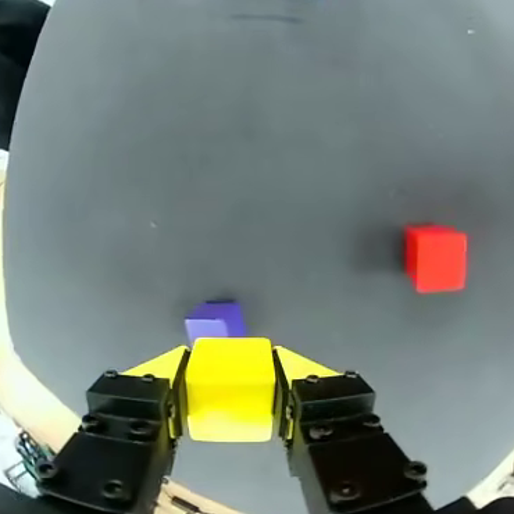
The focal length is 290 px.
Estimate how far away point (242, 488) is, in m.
0.237
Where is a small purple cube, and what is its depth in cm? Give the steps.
Position in the image: (210, 320)
Edges: (185, 325), (241, 317)
Span in the image = sqrt((241 - 185)**2 + (325 - 317)**2) = 57 px
Actual span ~ 3.8 cm
Distance = focal length * actual span / span in the image = 290 * 3.8 / 57 = 19.3 cm
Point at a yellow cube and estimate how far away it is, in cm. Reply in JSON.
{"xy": [229, 375], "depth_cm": 9.2}
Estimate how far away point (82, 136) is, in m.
0.238
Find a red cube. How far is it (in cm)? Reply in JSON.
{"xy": [435, 247], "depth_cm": 12.4}
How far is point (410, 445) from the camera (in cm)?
16.6
